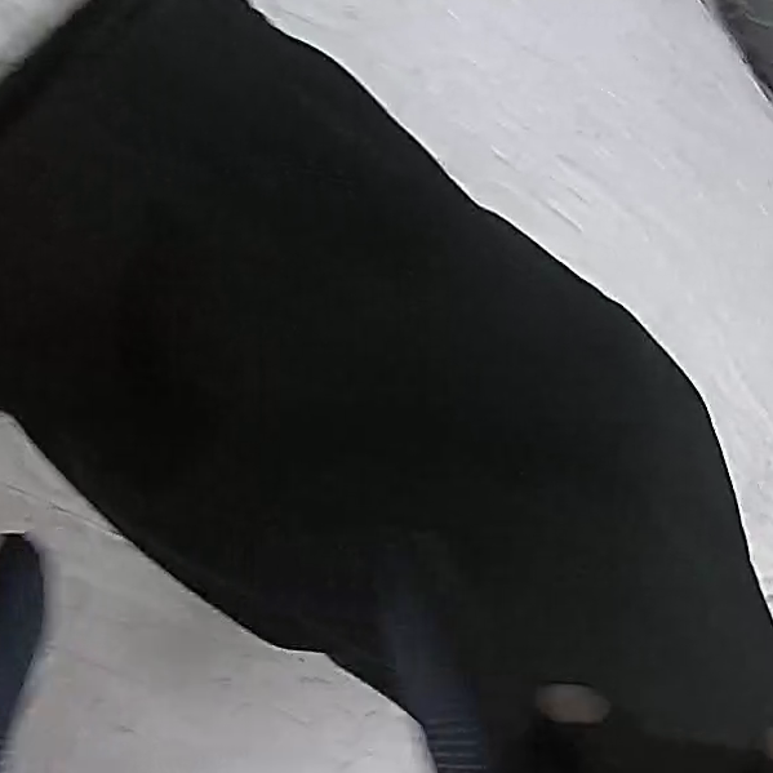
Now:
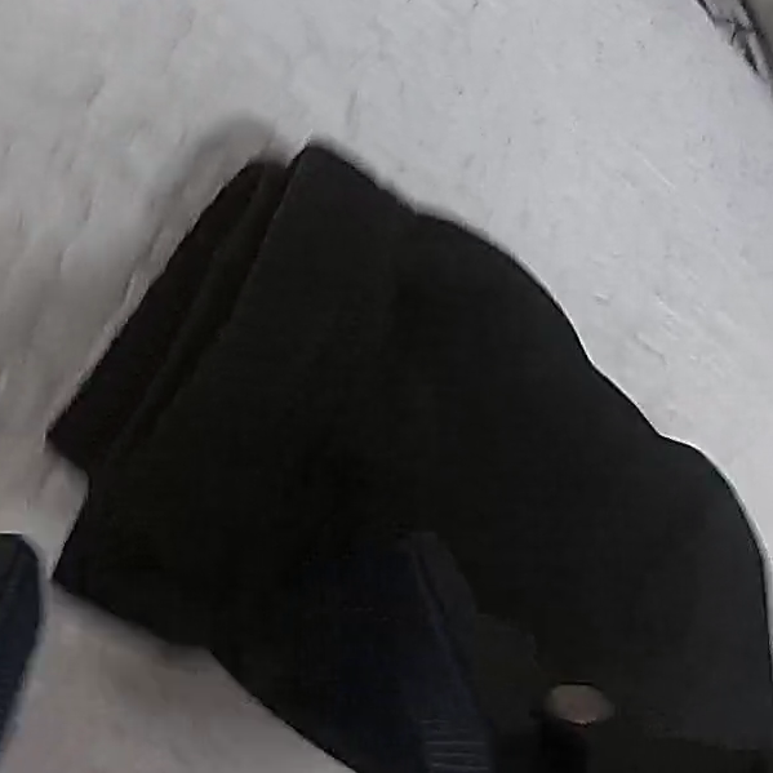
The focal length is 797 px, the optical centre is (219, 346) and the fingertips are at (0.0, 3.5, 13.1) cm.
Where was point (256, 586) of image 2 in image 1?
[82, 367]
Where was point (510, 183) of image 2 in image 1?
[400, 39]
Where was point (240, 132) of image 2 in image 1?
out of view
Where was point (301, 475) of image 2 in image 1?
[139, 248]
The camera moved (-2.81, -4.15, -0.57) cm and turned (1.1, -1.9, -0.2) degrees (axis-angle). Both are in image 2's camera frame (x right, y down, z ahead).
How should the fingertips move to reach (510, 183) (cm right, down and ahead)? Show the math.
Match in image 1: (400, 39)
Lens distortion: too large to triangulate
Estimated depth ≈ 24.4 cm
Right of the camera ≈ 9.5 cm
Down from the camera ≈ -5.3 cm
From the fingertips = (right, down, depth) - fingertips = (9.5, -5.3, 24.4) - (0.0, 3.5, 13.1) = (9.5, -8.8, 11.3) cm
If I closed now, would that point be between the fingertips? no
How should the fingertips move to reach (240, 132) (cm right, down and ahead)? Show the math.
Match in image 1: out of view, so can't triangulate
Estimated depth ≈ 19.5 cm
Right of the camera ≈ 0.5 cm
Down from the camera ≈ -5.4 cm
From the fingertips = (right, down, depth) - fingertips = (0.5, -5.4, 19.5) - (0.0, 3.5, 13.1) = (0.5, -8.9, 6.4) cm
If I closed now, would that point be between the fingertips? no
